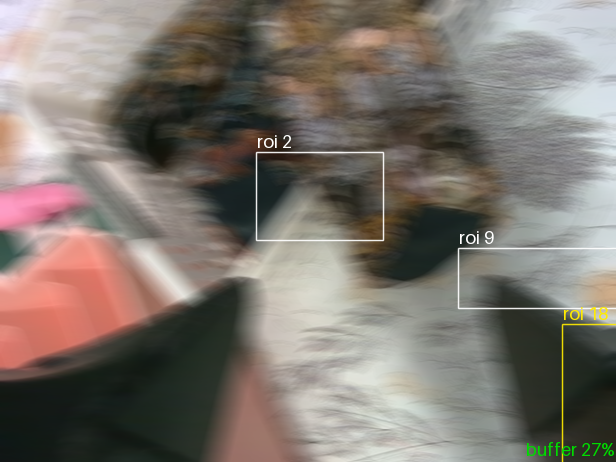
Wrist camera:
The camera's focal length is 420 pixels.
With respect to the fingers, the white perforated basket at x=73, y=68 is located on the left.
